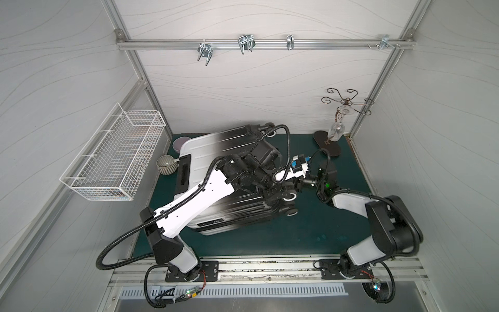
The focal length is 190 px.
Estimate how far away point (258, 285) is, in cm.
72.5
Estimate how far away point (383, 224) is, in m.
0.465
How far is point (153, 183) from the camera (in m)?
1.062
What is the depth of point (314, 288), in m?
0.717
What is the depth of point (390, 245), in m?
0.451
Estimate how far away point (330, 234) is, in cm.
83.8
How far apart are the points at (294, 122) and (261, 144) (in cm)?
75.1
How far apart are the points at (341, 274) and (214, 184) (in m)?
0.653
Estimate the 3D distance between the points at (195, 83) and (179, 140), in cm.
34.2
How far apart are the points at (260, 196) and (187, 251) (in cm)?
26.9
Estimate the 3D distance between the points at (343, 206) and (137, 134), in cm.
84.6
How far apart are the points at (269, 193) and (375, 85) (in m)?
0.860
